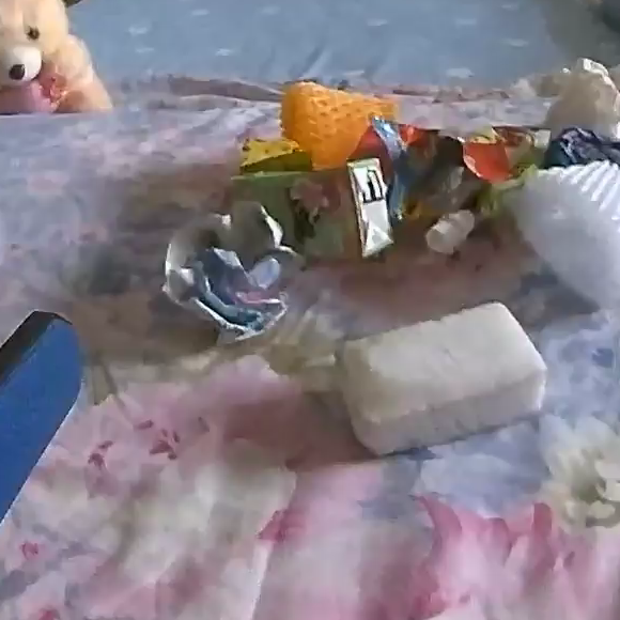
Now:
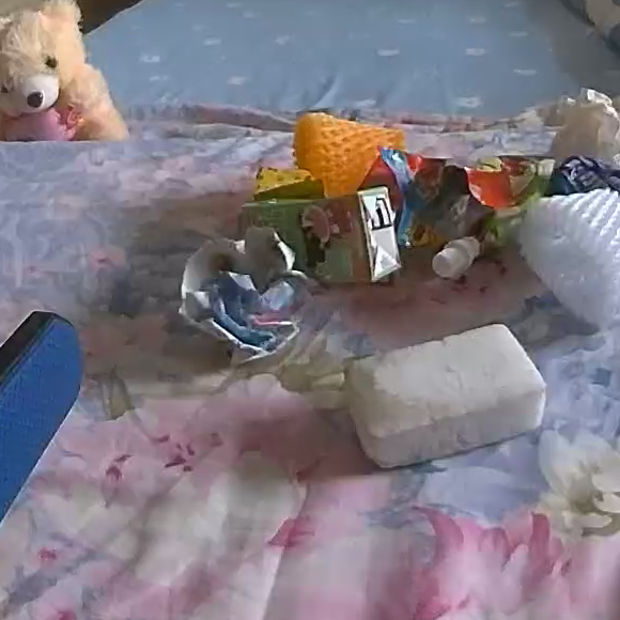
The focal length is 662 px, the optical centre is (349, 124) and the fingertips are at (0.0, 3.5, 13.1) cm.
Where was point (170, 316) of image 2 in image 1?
[154, 295]
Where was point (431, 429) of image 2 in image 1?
[427, 415]
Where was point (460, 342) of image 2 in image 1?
[456, 322]
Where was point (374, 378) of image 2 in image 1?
[367, 361]
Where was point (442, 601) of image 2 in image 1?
[441, 596]
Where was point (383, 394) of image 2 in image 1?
[377, 378]
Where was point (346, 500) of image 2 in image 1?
[339, 490]
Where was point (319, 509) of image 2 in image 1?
[310, 500]
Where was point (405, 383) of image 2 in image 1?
[400, 366]
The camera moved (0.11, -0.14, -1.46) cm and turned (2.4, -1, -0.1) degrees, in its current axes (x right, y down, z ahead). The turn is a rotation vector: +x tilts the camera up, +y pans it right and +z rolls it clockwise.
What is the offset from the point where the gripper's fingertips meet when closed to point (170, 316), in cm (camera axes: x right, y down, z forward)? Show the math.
In image 1: (154, 295)
Lens distortion: too large to triangulate
Depth by eye ≈ 36.6 cm
Right of the camera ≈ -10.5 cm
Down from the camera ≈ 11.2 cm
From the fingertips = (right, down, depth) − fingertips = (-10.5, 11.2, 36.6) − (0.0, 3.5, 13.1) = (-10.5, 7.7, 23.5) cm
Would the fingertips close on that exact spot? no
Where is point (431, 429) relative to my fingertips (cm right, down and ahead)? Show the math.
In image 1: (427, 415)
Lens distortion: too large to triangulate
Depth by eye ≈ 24.8 cm
Right of the camera ≈ 3.3 cm
Down from the camera ≈ 12.4 cm
From the fingertips = (right, down, depth) − fingertips = (3.3, 12.4, 24.8) − (0.0, 3.5, 13.1) = (3.3, 8.9, 11.7) cm
Would the fingertips close on that exact spot? no
